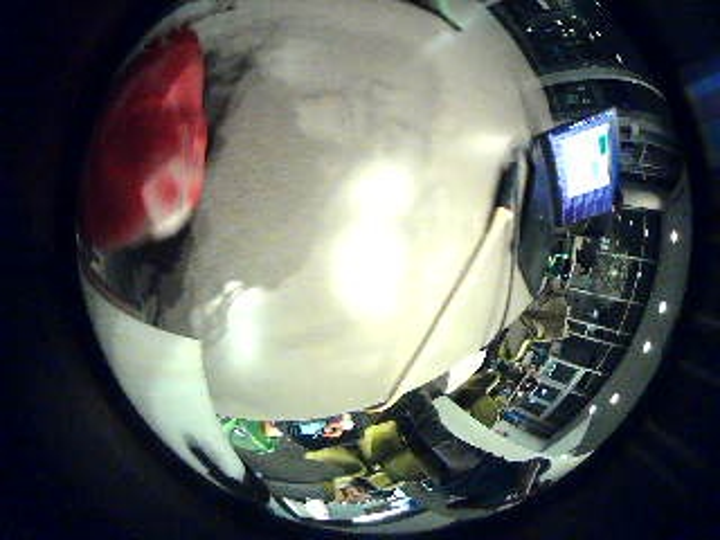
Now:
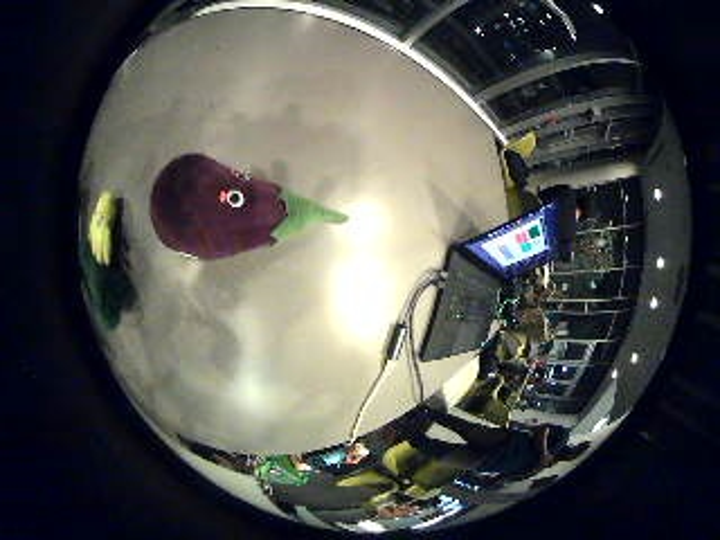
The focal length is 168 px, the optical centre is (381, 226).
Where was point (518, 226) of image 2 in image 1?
[590, 127]
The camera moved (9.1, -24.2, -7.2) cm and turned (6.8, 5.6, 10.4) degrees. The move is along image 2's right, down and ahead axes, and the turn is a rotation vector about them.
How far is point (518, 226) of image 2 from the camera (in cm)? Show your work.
In image 1: (590, 127)
Lens distortion: too large to triangulate
Depth by eye ≈ 26.5 cm
